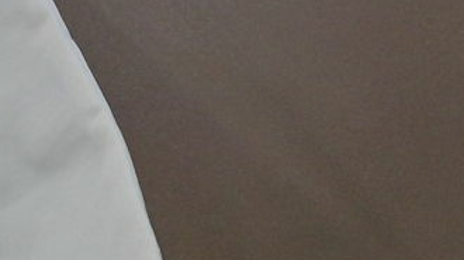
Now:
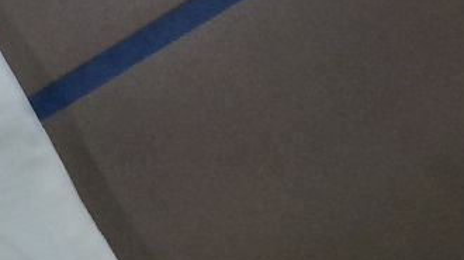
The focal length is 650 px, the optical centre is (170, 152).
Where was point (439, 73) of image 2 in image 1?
out of view
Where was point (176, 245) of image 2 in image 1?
out of view
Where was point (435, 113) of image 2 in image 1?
out of view
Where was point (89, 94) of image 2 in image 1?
out of view
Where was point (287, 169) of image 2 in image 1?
out of view
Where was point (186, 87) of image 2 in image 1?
out of view
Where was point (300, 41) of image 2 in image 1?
out of view
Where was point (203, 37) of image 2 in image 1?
out of view
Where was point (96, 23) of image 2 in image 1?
out of view
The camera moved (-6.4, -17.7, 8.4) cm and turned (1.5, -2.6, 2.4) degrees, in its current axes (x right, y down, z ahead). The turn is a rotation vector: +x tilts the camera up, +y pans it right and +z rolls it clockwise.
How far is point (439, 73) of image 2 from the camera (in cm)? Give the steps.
In image 1: out of view, so can't triangulate
Depth by eye ≈ 19.5 cm
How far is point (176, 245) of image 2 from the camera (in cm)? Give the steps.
In image 1: out of view, so can't triangulate
Depth by eye ≈ 19.6 cm
